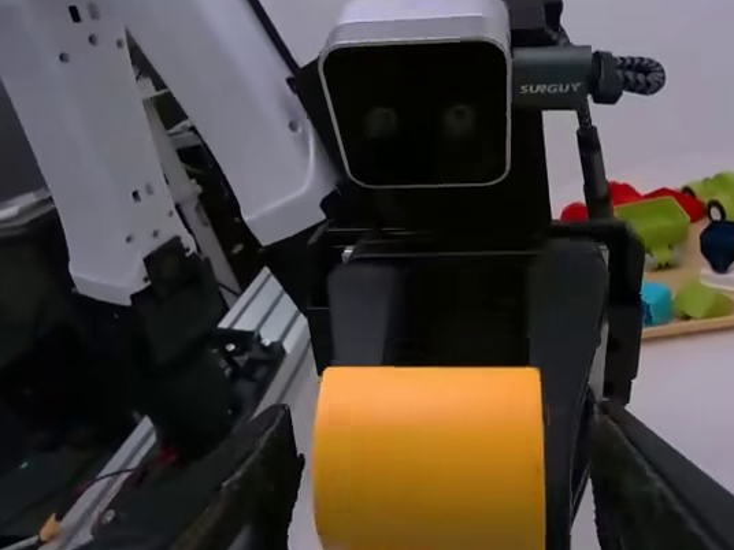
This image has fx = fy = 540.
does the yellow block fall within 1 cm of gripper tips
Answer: no
